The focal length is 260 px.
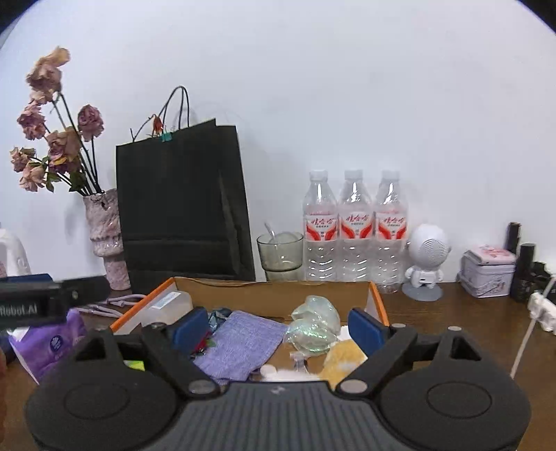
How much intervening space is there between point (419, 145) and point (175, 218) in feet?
1.508

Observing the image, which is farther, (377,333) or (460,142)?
(460,142)

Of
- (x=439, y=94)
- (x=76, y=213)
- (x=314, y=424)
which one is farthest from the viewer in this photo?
(x=76, y=213)

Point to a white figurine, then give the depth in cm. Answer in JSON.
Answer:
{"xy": [426, 265], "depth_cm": 40.4}

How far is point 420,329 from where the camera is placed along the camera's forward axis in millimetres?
336

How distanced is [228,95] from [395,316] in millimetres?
506

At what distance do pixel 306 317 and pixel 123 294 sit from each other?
437 mm

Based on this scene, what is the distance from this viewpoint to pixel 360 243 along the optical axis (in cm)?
42.7

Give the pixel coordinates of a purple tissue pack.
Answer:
[49,343]

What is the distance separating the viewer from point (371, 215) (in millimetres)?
418

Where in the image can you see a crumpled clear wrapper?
(315, 328)

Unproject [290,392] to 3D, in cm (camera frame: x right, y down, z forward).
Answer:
(0.3, 3.4, 5.5)

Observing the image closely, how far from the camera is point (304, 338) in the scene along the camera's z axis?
0.976ft

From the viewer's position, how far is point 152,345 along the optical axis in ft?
0.244

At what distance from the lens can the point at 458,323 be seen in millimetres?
329

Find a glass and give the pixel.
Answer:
(280,255)

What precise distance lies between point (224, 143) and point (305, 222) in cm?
19.3

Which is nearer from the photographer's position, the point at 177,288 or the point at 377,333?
the point at 377,333

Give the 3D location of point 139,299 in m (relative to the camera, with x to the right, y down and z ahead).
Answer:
(-0.290, 0.102, 0.476)

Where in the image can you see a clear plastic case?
[167, 307]

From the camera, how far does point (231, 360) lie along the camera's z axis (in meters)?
0.300

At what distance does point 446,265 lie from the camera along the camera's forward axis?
0.452 meters

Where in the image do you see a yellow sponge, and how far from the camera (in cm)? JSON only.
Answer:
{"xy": [342, 357], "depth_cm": 23.5}
